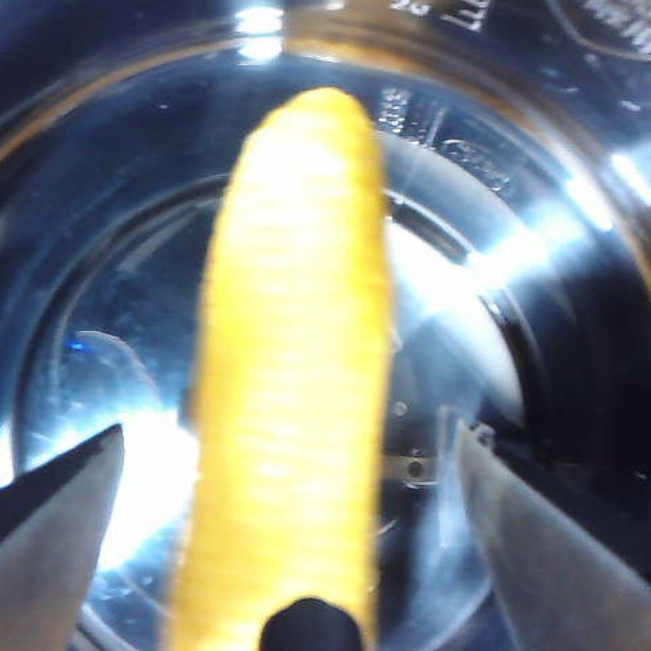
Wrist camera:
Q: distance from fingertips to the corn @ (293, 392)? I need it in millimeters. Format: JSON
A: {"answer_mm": 39}
